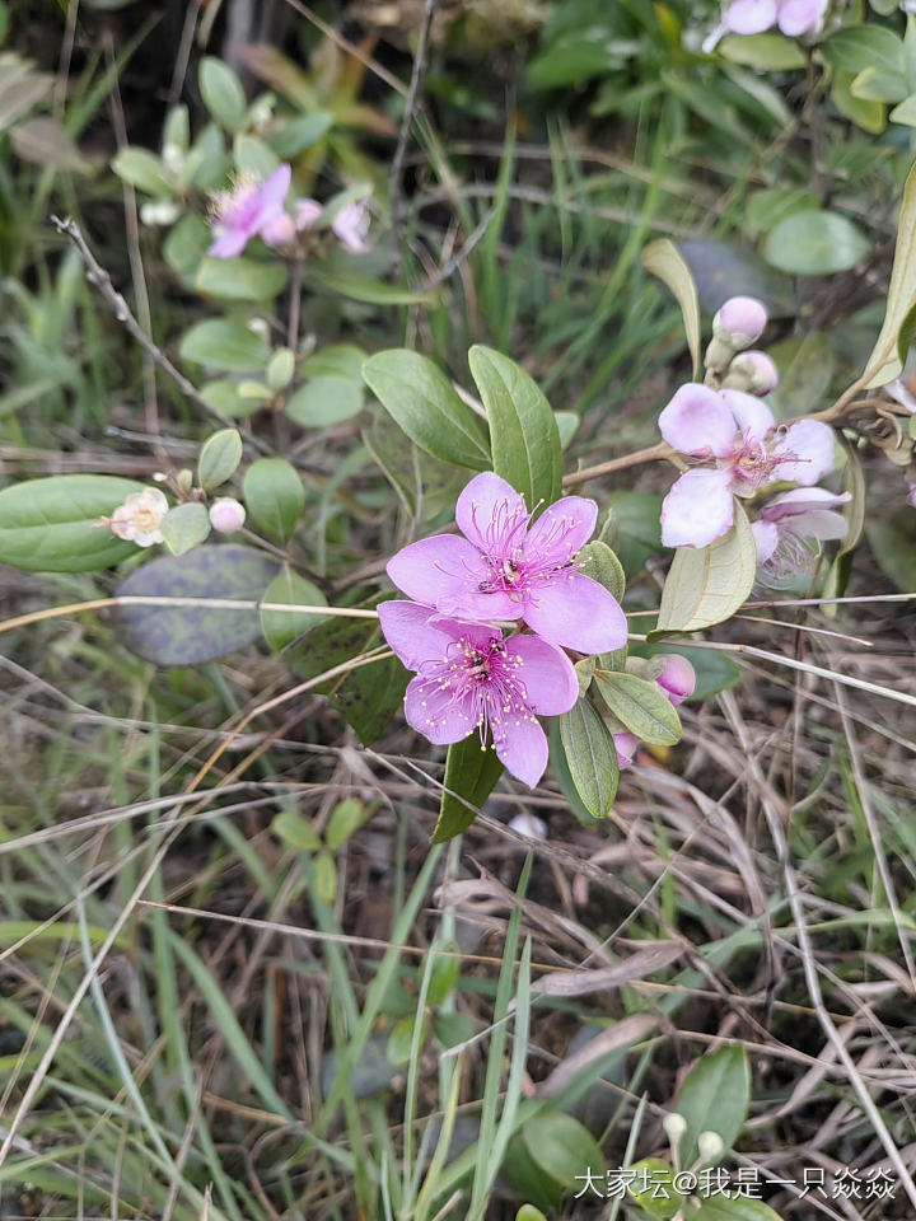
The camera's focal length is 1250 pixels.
Operator: Looking at the green leaf at 195,621, how wide is it? Give it in inches. Roughly is fine. Digits only.
Robot: 1
Operator: Identify the one closer to the camera: the green leaf at 195,621 or the pink flower at 515,569.
Robot: pink flower
Operator: Can you tell how far the pink blossom pair at 491,598 is from the camera? Give it in inches. Roughly is fine. Digits only.
Robot: 9
Operator: Depth reading at the thin twig at 132,323? Give it in inches. Roughly is fine. Digits only.
Robot: 10
